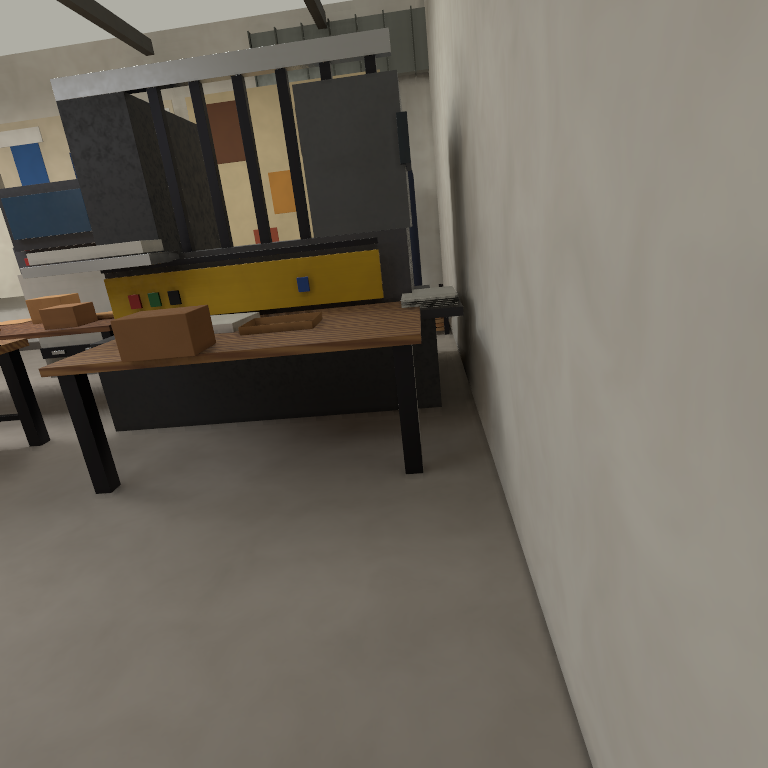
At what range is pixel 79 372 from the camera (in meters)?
2.587

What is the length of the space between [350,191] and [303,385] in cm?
141.8

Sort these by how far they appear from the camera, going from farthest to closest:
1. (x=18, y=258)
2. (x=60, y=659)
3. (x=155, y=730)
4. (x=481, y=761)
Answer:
(x=18, y=258) → (x=60, y=659) → (x=155, y=730) → (x=481, y=761)

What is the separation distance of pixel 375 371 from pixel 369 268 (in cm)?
74.3

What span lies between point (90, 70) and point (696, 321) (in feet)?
29.142

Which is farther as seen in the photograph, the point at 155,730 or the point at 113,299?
the point at 113,299

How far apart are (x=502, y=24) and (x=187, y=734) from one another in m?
2.357

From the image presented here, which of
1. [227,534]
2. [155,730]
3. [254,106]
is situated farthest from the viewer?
[254,106]

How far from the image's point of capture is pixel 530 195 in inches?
53.53

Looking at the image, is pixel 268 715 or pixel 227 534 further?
pixel 227 534

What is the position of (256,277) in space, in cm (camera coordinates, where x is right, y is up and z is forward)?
(-89.9, 75.1, 341.7)

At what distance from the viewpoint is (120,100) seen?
126.32 inches

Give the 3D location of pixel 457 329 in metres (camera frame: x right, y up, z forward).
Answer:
(0.757, 0.561, 4.990)

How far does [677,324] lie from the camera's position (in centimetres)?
62.3

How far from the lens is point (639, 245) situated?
0.712 metres

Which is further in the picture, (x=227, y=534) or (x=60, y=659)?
(x=227, y=534)

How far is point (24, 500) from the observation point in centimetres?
290.4

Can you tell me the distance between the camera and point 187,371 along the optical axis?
3.674 meters

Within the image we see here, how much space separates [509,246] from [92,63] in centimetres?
792.6

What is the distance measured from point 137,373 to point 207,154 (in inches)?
66.22

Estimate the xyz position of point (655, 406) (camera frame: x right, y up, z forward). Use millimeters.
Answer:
(394, -33, 703)

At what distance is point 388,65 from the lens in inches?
252.96

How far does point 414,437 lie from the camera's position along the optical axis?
8.636 ft
